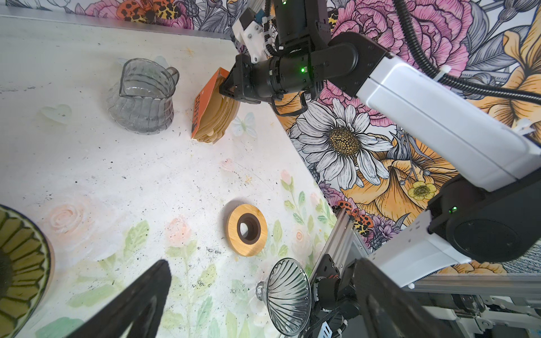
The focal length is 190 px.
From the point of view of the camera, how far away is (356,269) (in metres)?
0.106

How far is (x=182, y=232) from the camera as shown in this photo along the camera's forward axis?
1.137 ft

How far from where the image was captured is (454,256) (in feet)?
0.833

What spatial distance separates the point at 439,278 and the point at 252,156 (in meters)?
0.697

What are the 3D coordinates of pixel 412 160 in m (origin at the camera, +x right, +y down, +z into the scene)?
(0.426, -0.006, 0.542)

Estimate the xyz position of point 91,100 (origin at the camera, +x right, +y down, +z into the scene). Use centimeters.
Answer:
(-30.3, -10.3, 33.5)

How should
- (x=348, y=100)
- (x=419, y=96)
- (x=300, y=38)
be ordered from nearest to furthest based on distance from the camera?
1. (x=419, y=96)
2. (x=300, y=38)
3. (x=348, y=100)

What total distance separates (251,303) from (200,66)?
1.828 ft

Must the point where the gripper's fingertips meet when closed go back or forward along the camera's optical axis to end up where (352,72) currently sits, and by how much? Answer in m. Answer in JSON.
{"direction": "forward", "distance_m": 0.146}

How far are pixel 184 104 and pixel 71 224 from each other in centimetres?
29.2

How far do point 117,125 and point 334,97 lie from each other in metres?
0.573

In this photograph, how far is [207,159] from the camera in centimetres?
43.4

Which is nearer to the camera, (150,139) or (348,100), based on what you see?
(150,139)

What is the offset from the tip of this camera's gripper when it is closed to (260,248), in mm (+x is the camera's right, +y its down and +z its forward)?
(-6, 119, 309)

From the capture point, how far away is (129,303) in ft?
0.225

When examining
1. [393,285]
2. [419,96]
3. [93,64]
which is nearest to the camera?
[393,285]

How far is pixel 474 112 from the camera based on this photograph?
206 millimetres

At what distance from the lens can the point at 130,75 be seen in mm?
300

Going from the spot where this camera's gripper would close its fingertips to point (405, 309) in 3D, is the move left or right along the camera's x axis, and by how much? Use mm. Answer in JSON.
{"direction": "right", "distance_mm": 49}

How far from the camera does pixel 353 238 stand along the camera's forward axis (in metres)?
0.682

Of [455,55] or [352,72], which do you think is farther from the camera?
[455,55]

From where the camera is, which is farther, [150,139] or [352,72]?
[150,139]

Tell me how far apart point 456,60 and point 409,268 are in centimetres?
44.3

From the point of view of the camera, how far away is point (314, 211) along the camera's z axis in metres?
0.604

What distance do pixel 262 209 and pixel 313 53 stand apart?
0.341 metres

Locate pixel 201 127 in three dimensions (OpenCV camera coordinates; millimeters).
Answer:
(-136, -73, 416)

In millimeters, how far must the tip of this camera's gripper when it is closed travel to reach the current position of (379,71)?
246
